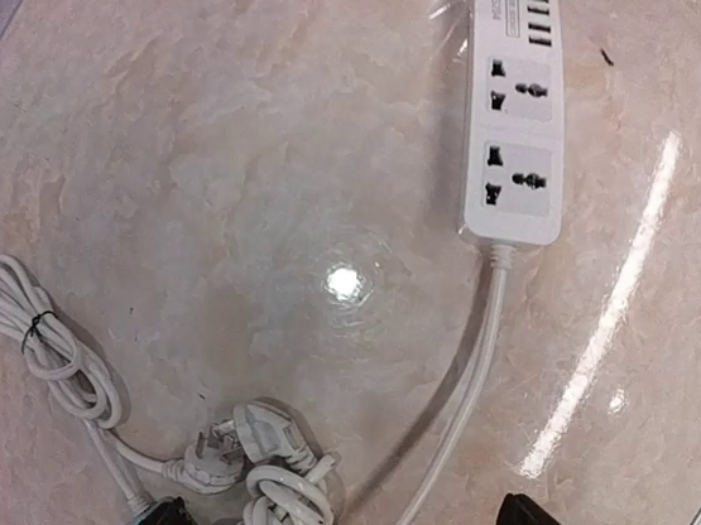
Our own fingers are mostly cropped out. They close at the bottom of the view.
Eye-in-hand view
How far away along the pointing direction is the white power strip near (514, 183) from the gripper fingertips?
About 0.140 m.
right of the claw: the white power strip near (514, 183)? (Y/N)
Y
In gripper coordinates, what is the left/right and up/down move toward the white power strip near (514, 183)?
0.084 m to the right; 0.052 m up.
